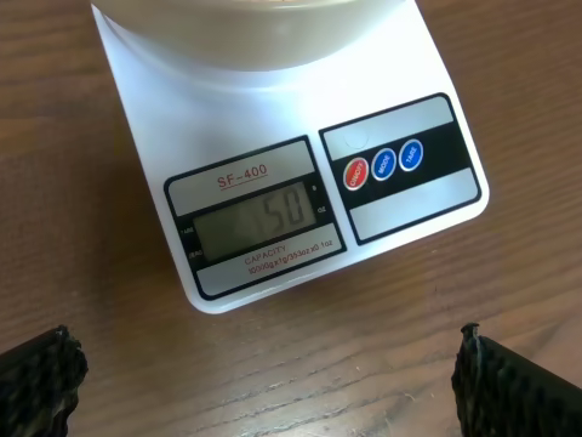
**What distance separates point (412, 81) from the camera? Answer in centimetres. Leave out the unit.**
18.7

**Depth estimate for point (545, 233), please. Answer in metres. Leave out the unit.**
0.209

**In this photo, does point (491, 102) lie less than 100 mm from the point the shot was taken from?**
nope

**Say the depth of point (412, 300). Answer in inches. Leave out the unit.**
7.6

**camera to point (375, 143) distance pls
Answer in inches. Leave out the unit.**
7.2

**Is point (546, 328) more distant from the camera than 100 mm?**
yep

